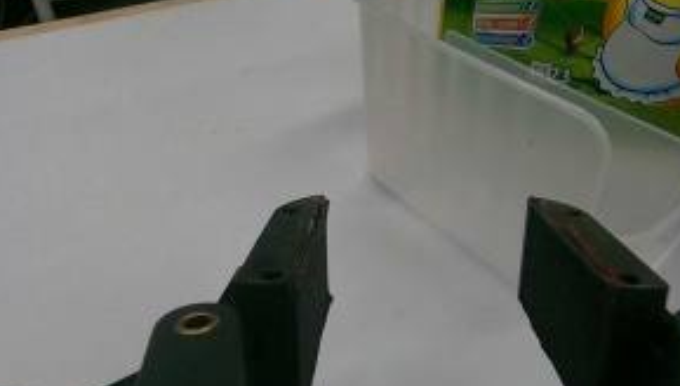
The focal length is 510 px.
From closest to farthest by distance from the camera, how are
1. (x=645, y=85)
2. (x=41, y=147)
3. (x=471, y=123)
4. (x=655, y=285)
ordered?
(x=655, y=285)
(x=471, y=123)
(x=645, y=85)
(x=41, y=147)

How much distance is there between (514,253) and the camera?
8.01 inches

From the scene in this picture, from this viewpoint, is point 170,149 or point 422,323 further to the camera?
point 170,149

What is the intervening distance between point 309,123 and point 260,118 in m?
0.029

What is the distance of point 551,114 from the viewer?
15.7cm

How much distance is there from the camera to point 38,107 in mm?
305

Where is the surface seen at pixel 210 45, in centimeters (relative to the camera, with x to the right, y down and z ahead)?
(-9.0, -10.3, 37.0)

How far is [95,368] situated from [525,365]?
155 mm

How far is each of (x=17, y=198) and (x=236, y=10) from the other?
238 mm

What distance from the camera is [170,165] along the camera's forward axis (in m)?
0.268

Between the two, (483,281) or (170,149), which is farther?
(170,149)

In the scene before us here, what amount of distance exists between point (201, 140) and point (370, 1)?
12.2 centimetres

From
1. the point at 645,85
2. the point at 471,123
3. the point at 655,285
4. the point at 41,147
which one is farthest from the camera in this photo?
the point at 41,147

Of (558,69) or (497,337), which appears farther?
(558,69)

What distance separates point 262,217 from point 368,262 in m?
0.055

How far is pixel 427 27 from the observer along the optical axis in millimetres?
260

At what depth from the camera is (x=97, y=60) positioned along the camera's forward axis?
35.0 centimetres

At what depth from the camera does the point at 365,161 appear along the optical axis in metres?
0.276

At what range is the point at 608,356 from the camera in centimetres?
7.0

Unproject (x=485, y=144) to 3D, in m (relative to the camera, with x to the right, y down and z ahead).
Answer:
(0.054, -0.018, 0.187)

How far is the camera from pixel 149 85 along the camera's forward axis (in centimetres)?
32.7

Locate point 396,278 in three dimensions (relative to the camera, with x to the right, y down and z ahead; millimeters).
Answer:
(24, 37, 215)

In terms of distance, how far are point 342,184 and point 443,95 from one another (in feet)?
0.277
